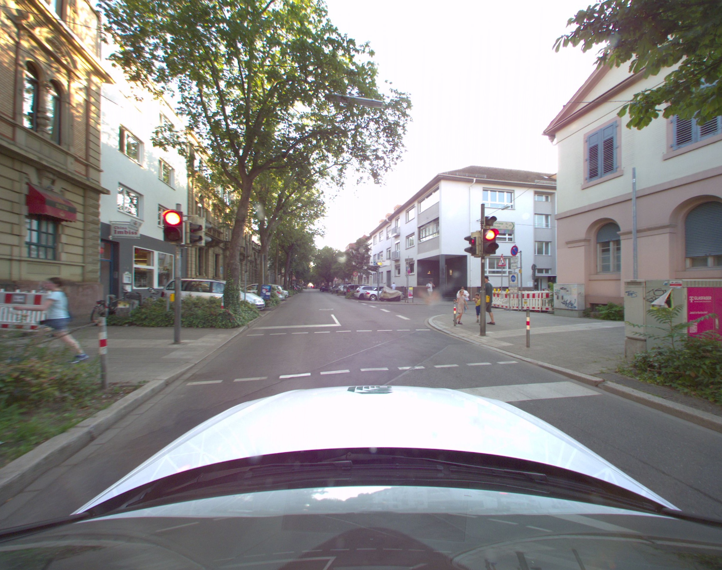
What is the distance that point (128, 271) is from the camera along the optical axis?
43.6ft

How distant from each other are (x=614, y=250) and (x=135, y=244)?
2192 cm

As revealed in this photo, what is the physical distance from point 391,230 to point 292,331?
30.6 meters

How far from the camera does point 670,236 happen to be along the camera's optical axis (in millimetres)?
8763

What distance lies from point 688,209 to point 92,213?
21308 millimetres

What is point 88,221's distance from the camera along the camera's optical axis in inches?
421

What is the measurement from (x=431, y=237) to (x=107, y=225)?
73.3ft

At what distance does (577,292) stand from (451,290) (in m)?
15.2

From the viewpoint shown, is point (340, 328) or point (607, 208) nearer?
point (340, 328)

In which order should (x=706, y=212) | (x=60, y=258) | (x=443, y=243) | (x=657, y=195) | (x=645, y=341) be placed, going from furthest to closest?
(x=443, y=243)
(x=60, y=258)
(x=657, y=195)
(x=706, y=212)
(x=645, y=341)

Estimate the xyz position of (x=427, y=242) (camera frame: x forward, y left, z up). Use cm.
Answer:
(2632, -601, 392)

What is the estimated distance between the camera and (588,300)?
1114 centimetres

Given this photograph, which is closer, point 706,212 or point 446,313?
point 706,212

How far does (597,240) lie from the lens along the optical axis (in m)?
11.2

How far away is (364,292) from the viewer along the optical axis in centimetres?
2791

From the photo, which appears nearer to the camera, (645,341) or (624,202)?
(645,341)

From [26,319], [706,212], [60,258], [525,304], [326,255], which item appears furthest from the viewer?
[326,255]

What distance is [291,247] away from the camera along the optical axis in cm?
3453

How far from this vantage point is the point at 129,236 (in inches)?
483

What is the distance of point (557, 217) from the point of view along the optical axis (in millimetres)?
12547

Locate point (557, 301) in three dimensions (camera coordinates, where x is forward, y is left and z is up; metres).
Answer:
(12.07, -8.57, -0.78)

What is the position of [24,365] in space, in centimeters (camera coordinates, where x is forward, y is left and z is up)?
(325, 410, -98)

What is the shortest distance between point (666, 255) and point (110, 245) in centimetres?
2242
